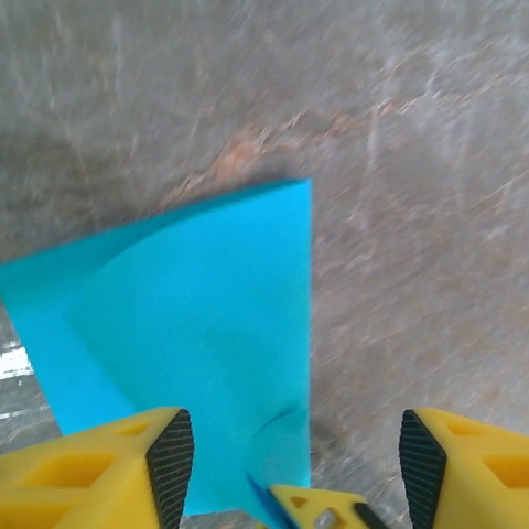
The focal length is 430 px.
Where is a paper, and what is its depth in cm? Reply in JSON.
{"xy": [179, 308], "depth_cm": 13.3}
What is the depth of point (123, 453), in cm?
7.0
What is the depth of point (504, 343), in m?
0.372
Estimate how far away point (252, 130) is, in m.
0.130
